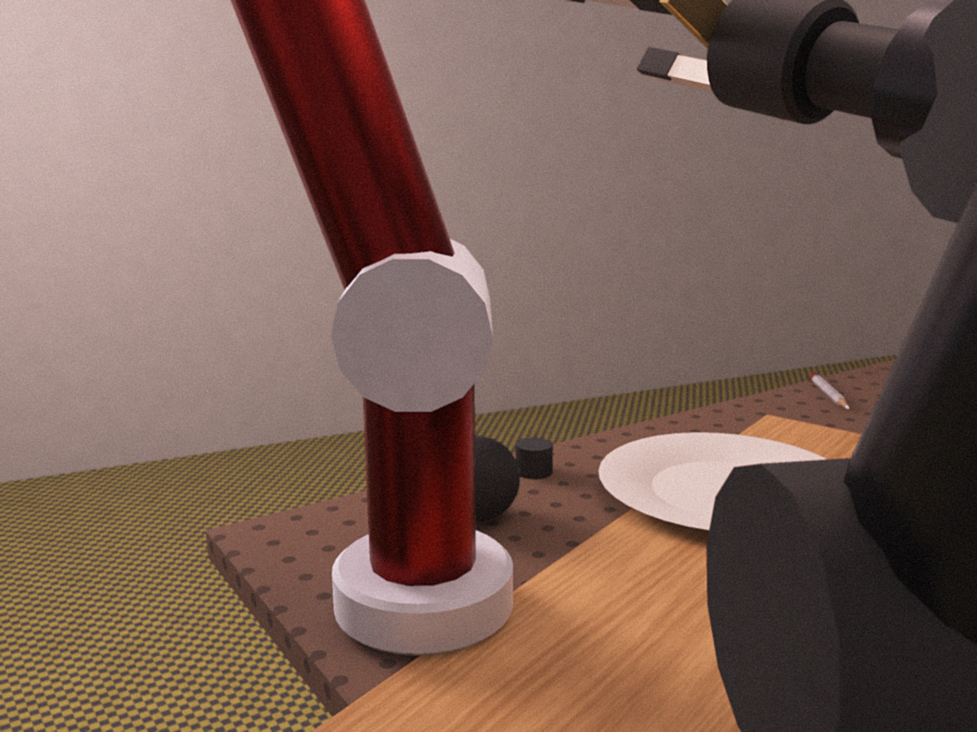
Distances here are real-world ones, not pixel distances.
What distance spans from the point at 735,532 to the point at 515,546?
43.3 cm

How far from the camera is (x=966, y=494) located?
21.9cm

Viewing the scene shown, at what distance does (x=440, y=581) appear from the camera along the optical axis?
59.1cm

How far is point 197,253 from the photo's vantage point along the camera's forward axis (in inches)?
118.98

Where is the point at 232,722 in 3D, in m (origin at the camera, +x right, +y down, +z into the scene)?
(-0.493, 0.687, 1.859)

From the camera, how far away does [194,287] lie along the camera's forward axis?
3.046 metres

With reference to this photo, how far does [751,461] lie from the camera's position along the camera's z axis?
855 mm

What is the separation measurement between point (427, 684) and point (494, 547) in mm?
113

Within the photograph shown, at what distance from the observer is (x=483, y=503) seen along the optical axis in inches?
28.70

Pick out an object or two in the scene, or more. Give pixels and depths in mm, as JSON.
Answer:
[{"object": "pencil", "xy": [828, 389], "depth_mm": 1051}]

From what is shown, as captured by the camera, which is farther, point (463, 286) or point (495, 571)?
point (495, 571)

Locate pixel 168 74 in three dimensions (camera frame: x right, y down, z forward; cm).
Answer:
(-94.7, -86.2, 285.5)

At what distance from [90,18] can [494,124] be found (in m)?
1.285

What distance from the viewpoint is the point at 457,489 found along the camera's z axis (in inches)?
22.90

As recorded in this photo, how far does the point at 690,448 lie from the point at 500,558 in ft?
1.017

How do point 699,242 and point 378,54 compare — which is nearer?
point 378,54

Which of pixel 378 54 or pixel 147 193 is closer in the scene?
pixel 378 54

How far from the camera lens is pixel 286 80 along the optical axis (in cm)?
50.8
